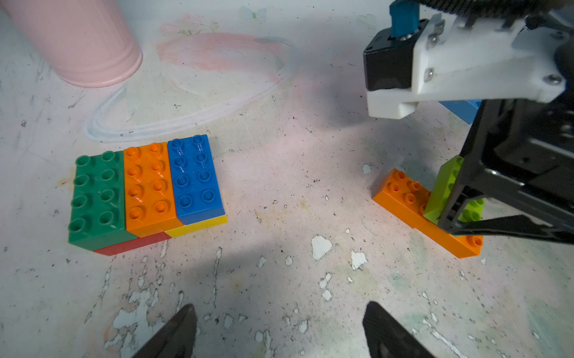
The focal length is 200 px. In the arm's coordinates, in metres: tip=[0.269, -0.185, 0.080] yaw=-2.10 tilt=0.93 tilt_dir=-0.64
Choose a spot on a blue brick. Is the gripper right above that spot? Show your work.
Blue brick: pixel (196, 188)
Spot straight below the gripper: (268, 301)
Gap right in the image ≈ -0.058 m
Gap up in the image ≈ 0.071 m
Image right, in the arm's axes = (cos(yaw), sin(yaw)) = (cos(-2.10), sin(-2.10)) = (-0.505, -0.863)
Image up, in the arm's axes = (-sin(yaw), cos(yaw)) = (0.863, -0.505)
Move = gap right × image right + gap up × image up = -0.058 × (-0.505, -0.863) + 0.071 × (0.863, -0.505) = (0.091, 0.014) m
Target = tip + move = (0.269, -0.185) + (0.091, 0.014) = (0.360, -0.171) m
Length of the move = √(0.091² + 0.014²) = 0.092 m
Lined up (within 0.02 m)? 0.092 ≥ 0.02, so no
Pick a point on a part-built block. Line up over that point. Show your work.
Part-built block: pixel (150, 205)
Spot straight below the gripper: (268, 301)
Gap right in the image ≈ -0.087 m
Gap up in the image ≈ 0.058 m
Image right, in the arm's axes = (cos(yaw), sin(yaw)) = (cos(-2.10), sin(-2.10)) = (-0.505, -0.863)
Image up, in the arm's axes = (-sin(yaw), cos(yaw)) = (0.863, -0.505)
Move = gap right × image right + gap up × image up = -0.087 × (-0.505, -0.863) + 0.058 × (0.863, -0.505) = (0.094, 0.046) m
Target = tip + move = (0.269, -0.185) + (0.094, 0.046) = (0.363, -0.139) m
Length of the move = √(0.094² + 0.046²) = 0.105 m
Lined up to begin with (within 0.02 m)? 0.105 ≥ 0.02, so no
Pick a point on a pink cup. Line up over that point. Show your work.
Pink cup: pixel (78, 32)
Spot straight below the gripper: (268, 301)
Gap right in the image ≈ -0.182 m
Gap up in the image ≈ 0.211 m
Image right, in the arm's axes = (cos(yaw), sin(yaw)) = (cos(-2.10), sin(-2.10)) = (-0.505, -0.863)
Image up, in the arm's axes = (-sin(yaw), cos(yaw)) = (0.863, -0.505)
Move = gap right × image right + gap up × image up = -0.182 × (-0.505, -0.863) + 0.211 × (0.863, -0.505) = (0.274, 0.051) m
Target = tip + move = (0.269, -0.185) + (0.274, 0.051) = (0.543, -0.134) m
Length of the move = √(0.274² + 0.051²) = 0.279 m
Lined up to begin with (within 0.02 m)? 0.279 ≥ 0.02, so no
